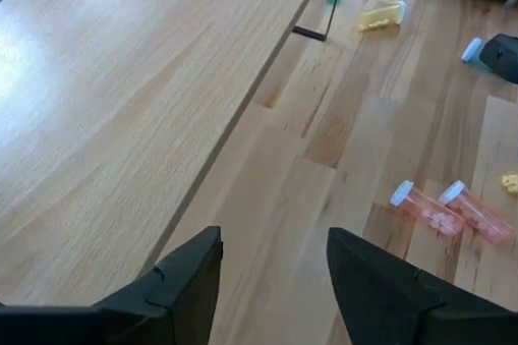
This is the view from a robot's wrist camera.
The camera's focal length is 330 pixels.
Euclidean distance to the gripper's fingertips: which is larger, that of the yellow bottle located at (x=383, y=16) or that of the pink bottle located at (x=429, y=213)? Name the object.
The yellow bottle
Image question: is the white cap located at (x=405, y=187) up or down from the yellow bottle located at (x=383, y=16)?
Down
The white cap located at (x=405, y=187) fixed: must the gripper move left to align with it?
No
